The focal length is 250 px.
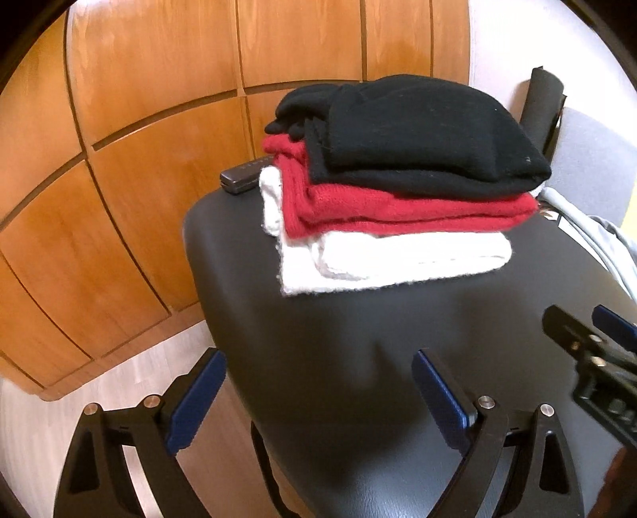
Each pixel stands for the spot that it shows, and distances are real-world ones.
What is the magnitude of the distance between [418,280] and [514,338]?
0.111 metres

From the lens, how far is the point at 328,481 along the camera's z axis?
110 millimetres

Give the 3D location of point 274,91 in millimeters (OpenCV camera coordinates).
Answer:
(-103, -460, 474)

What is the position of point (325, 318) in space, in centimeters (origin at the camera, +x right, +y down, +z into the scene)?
(0.7, 3.2, 19.6)

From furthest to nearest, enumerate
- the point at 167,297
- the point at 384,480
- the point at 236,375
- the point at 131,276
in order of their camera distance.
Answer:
the point at 167,297, the point at 131,276, the point at 236,375, the point at 384,480

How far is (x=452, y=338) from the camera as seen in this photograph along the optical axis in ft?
0.569

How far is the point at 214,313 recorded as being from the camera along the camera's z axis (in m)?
0.207

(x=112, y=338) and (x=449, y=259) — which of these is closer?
(x=449, y=259)

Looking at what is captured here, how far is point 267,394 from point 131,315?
71.1cm

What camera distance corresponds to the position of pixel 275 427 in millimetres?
137

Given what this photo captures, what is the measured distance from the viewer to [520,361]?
0.148 metres

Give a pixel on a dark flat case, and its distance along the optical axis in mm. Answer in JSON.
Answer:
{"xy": [247, 177], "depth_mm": 346}

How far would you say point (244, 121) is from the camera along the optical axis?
48.9cm

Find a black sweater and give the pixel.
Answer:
[418, 132]

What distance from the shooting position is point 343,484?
109mm

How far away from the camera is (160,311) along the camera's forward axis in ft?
2.200

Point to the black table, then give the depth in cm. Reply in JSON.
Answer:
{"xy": [358, 339], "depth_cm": 18.2}

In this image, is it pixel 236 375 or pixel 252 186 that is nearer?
pixel 236 375

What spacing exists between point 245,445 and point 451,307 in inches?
26.70

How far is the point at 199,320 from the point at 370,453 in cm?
80.9
